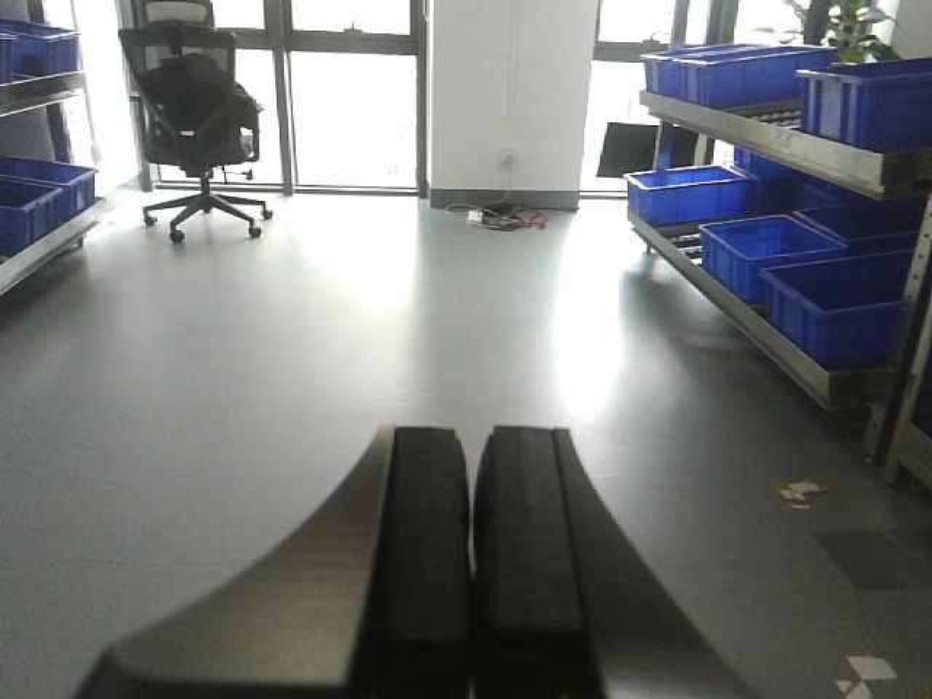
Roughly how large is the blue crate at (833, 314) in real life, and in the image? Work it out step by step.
Physical size ≈ 34.4 cm
Edges: (772, 323), (901, 306)
Apparent size = √((901 − 772)² + (323 − 306)²) = 130 px
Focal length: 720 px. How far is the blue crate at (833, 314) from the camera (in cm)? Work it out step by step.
Distance = focal length × physical size / apparent size = 720 × 34.4 / 130 = 190.5 cm
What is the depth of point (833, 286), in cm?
210.6
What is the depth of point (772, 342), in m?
2.069
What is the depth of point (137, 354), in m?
2.348
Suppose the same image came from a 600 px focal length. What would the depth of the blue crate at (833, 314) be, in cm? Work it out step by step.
Distance = focal length × physical size / apparent size = 600 × 34.4 / 130 = 158.8 cm
